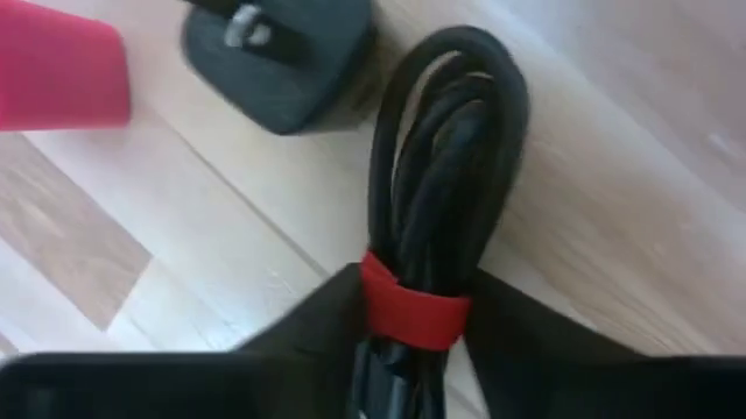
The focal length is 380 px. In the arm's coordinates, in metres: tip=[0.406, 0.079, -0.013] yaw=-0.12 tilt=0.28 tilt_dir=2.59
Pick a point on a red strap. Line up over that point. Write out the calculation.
Red strap: at (417, 318)
Spot straight below the gripper: (411, 276)
Offset right in the image ~ 0.004 m
Offset up in the image ~ -0.001 m
Image right, in the arm's axes = (cos(yaw), sin(yaw)) = (cos(-0.12), sin(-0.12)) = (0.993, -0.120)
Image up, in the arm's axes = (-sin(yaw), cos(yaw)) = (0.120, 0.993)
Move = offset right * image right + offset up * image up = 0.004 * (0.993, -0.120) + (-0.001) * (0.120, 0.993) = (0.004, -0.001) m
Goal = tip + move = (0.406, 0.079) + (0.004, -0.001) = (0.410, 0.078) m
Length of the move = sqrt(0.004**2 + (-0.001)**2) = 0.004 m
Lined up to begin with (within 0.02 m)? 0.004 < 0.02, so yes
